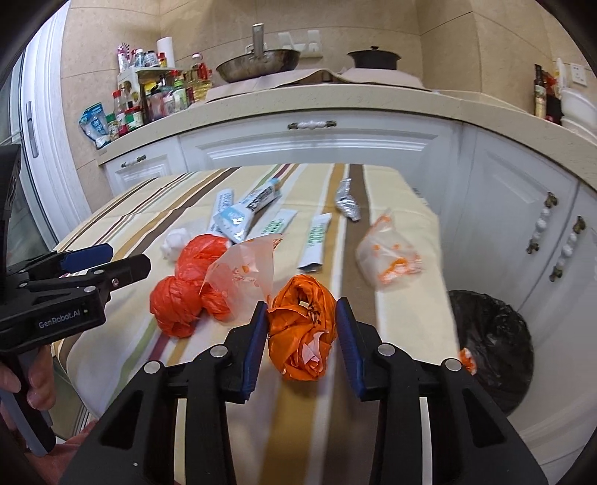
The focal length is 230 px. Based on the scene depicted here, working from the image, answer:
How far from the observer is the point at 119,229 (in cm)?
33.3

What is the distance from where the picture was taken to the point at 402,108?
439 millimetres

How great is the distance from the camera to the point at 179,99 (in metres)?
0.590

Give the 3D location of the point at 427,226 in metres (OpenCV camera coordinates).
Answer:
(0.153, -0.029, 0.248)

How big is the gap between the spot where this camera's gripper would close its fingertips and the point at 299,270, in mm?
79

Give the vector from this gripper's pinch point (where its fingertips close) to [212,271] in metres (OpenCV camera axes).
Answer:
(-0.060, -0.023, 0.014)

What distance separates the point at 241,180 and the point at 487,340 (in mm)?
606

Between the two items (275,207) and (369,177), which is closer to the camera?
(275,207)

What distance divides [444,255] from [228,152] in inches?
29.62

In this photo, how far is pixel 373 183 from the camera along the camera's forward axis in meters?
0.361

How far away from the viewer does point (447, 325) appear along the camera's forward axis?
0.460ft

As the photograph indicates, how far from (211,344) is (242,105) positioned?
544 mm

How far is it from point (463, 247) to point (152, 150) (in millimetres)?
983

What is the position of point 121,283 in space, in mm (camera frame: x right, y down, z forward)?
(-118, 21, 115)

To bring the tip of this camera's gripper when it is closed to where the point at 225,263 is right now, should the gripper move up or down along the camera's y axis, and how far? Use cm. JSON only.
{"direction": "up", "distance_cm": 2.8}

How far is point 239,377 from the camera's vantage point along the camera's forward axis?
0.069 metres

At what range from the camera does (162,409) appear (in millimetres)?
50

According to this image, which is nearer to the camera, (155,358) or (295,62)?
(155,358)

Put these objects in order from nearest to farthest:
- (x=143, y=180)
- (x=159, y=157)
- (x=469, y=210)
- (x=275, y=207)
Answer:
(x=275, y=207)
(x=469, y=210)
(x=159, y=157)
(x=143, y=180)

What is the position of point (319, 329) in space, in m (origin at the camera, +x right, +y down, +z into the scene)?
(0.009, 0.038, 0.106)

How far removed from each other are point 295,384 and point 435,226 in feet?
0.812

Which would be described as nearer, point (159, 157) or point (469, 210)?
point (469, 210)

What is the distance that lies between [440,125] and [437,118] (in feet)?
0.070

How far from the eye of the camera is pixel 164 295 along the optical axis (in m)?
0.136

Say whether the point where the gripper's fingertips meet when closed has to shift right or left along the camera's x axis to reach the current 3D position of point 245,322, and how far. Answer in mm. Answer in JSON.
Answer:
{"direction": "left", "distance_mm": 42}

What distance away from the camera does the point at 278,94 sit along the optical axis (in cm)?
45.3

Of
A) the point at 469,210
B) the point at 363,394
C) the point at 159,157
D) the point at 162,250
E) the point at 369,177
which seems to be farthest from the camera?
the point at 159,157
